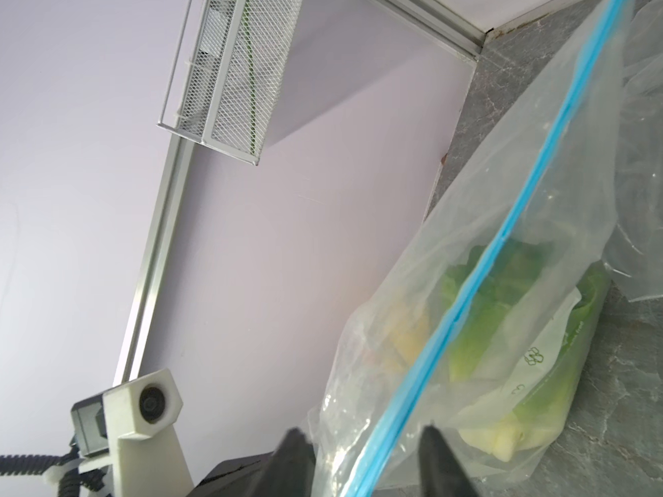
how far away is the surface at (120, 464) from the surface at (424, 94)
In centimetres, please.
around 58.3 cm

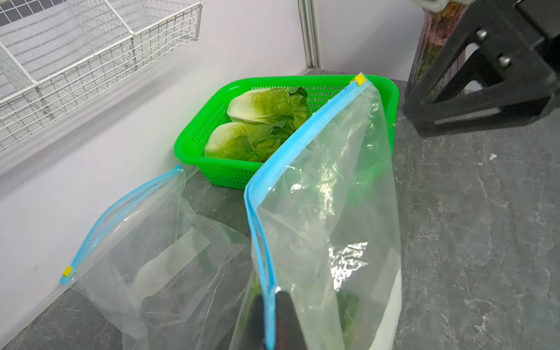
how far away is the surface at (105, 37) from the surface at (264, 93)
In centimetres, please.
around 28.6 cm

